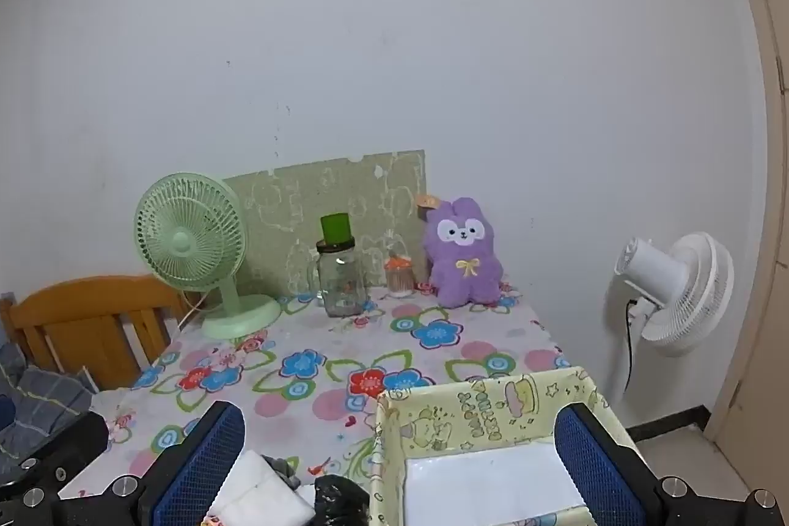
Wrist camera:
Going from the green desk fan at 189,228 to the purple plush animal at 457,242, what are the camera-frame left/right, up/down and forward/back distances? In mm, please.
447mm right, 10mm down, 147mm forward
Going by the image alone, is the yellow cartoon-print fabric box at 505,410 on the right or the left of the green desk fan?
Right
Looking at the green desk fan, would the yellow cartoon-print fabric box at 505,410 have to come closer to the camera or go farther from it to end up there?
Farther
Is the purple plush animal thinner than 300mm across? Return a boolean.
True
